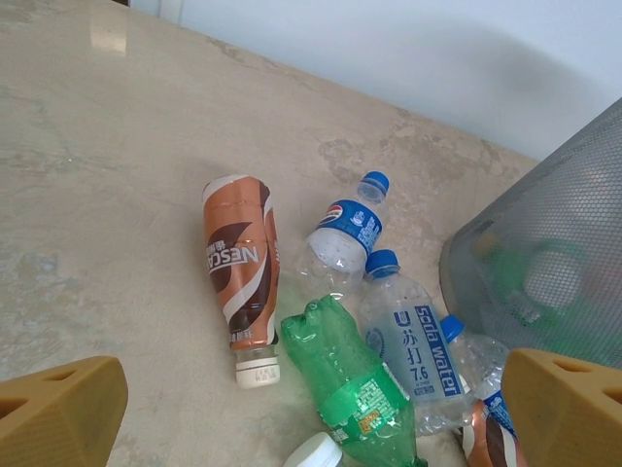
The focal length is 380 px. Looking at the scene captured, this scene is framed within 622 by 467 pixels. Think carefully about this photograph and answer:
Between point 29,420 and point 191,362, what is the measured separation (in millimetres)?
231

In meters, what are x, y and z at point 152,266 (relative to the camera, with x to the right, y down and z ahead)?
(-0.127, 0.029, 0.309)

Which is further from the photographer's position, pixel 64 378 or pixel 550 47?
pixel 550 47

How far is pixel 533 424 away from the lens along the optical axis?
81 mm

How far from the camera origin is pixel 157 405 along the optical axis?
26.1cm

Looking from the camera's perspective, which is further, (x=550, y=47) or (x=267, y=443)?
(x=550, y=47)

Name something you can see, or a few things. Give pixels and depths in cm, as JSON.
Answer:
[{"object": "brown-labelled bottle", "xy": [238, 268], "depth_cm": 28.2}, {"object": "green bottle", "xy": [350, 379], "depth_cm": 26.7}]

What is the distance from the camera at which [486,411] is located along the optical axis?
1.068 ft

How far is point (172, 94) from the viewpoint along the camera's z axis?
412 millimetres

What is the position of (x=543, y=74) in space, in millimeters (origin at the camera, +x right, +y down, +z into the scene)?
(356, -235, 563)

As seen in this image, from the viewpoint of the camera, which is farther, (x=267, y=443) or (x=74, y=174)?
(x=74, y=174)

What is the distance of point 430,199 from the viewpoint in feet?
1.654

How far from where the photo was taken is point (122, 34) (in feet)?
1.406

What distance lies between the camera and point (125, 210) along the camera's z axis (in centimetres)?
32.3

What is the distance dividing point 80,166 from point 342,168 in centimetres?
27.8

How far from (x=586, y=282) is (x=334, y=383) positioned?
0.683 ft

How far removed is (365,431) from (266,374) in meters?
0.078

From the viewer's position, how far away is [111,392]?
0.089 metres
